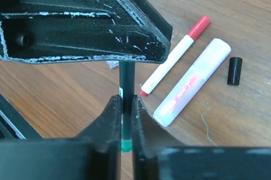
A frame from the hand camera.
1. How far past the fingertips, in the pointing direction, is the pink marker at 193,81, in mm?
approx. 74 millimeters
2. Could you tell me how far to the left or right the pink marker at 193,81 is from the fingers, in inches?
2.9 inches right
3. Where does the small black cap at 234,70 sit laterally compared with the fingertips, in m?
0.116 meters right
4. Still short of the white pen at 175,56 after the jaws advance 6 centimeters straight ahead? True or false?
true
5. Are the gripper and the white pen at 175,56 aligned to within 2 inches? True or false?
false
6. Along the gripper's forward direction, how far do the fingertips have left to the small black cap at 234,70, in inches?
approx. 3.0 inches
